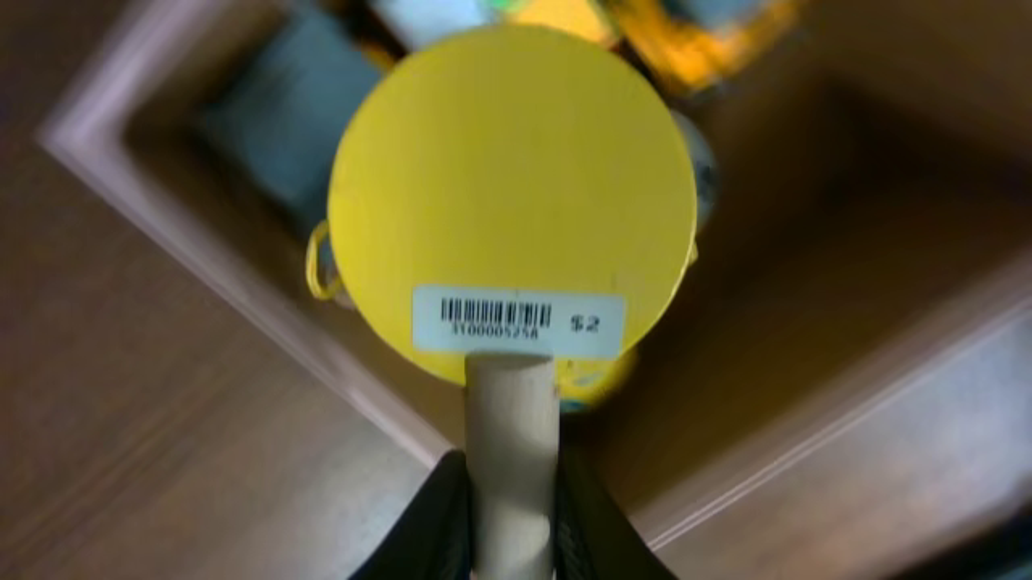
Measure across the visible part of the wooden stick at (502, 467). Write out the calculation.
Real span ~ 1.3 cm
Edges: (468, 467), (555, 467)
Apparent span = 555 - 468 = 87 px
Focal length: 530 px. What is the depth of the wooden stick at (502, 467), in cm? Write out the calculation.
Depth = focal length * real span / apparent span = 530 * 1.3 / 87 = 7.9 cm
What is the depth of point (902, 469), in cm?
28.3
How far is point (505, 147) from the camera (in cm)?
6.6
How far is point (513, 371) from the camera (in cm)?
7.2
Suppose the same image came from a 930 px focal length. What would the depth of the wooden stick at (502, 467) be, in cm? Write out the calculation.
Depth = focal length * real span / apparent span = 930 * 1.3 / 87 = 13.9 cm
